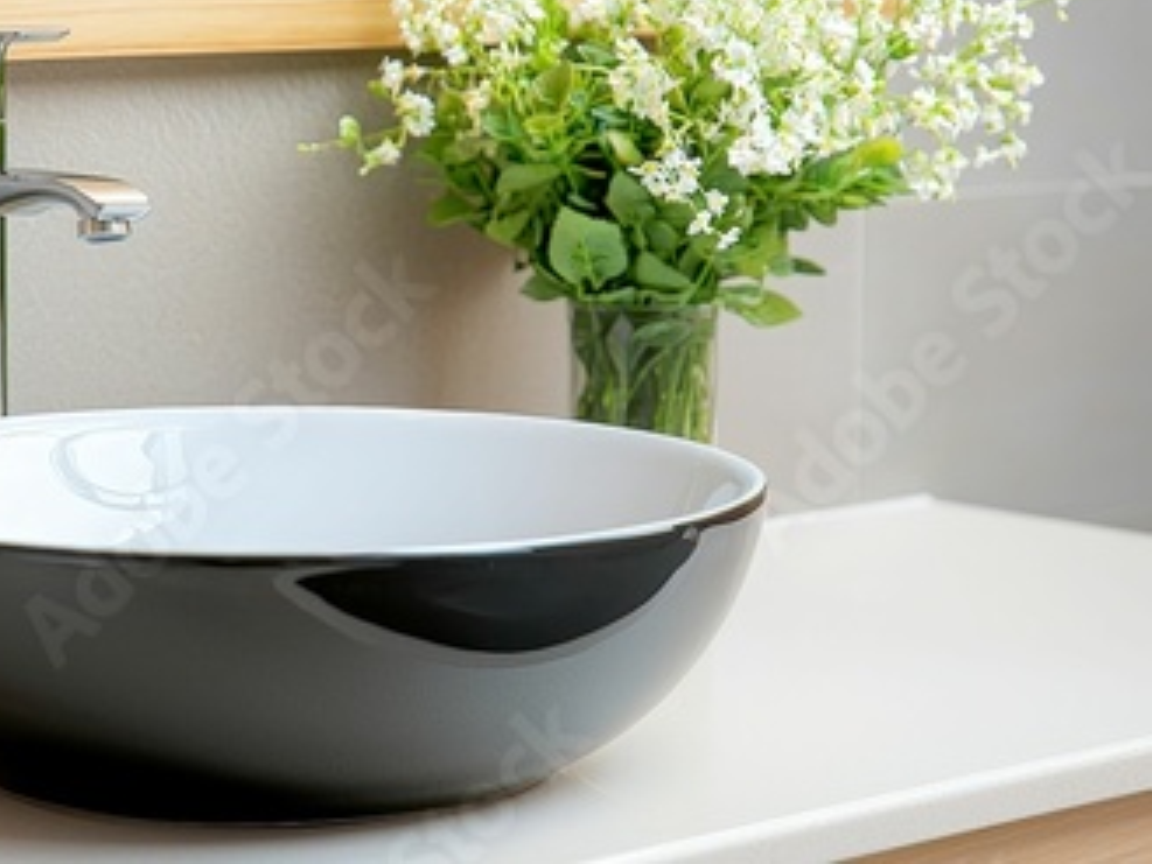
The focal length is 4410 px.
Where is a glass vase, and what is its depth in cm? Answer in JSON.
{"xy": [646, 369], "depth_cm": 209.6}
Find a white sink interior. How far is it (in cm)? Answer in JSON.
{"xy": [260, 480], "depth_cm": 195.1}
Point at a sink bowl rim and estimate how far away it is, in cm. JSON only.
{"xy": [131, 554], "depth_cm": 164.2}
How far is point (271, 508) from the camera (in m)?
1.948
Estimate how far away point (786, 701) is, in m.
1.917
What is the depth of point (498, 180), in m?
2.067
